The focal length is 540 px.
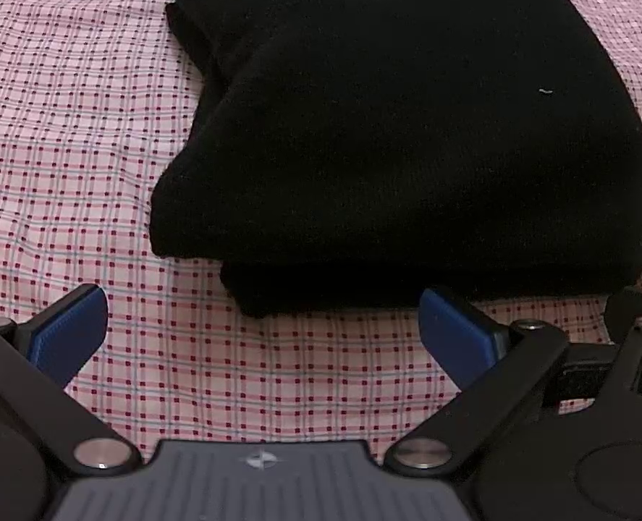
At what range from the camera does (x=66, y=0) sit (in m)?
0.285

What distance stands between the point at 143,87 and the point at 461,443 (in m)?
0.237

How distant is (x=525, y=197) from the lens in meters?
0.184

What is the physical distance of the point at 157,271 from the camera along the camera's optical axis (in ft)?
0.665

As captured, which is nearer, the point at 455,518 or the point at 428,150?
the point at 455,518

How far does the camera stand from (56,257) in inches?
7.88

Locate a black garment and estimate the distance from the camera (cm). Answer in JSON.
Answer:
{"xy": [409, 116], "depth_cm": 17.9}

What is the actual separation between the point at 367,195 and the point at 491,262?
5.3cm

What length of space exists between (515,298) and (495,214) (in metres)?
0.042

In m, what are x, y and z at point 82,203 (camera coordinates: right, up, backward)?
(-0.101, 0.022, -0.213)

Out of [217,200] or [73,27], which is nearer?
[217,200]

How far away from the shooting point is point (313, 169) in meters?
0.172

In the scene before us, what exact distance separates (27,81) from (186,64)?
0.291ft

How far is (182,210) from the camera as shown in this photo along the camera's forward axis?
16.6 cm

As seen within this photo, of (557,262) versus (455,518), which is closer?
(455,518)

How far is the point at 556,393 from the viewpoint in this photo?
0.097m

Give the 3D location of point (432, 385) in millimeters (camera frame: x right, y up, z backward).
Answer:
(42, -47, -195)

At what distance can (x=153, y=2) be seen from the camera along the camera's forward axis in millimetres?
286
